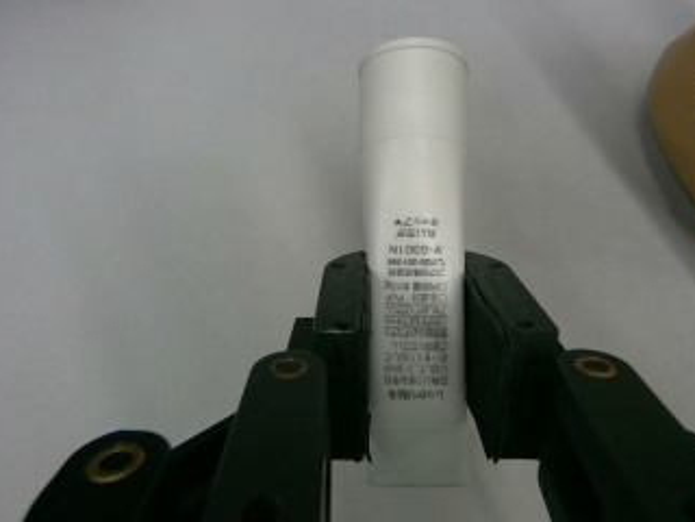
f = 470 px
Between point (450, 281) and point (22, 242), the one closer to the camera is point (450, 281).
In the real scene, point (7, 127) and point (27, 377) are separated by 9.2 cm, point to point.
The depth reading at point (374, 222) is 9.4 cm.
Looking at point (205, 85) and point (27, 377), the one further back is point (205, 85).
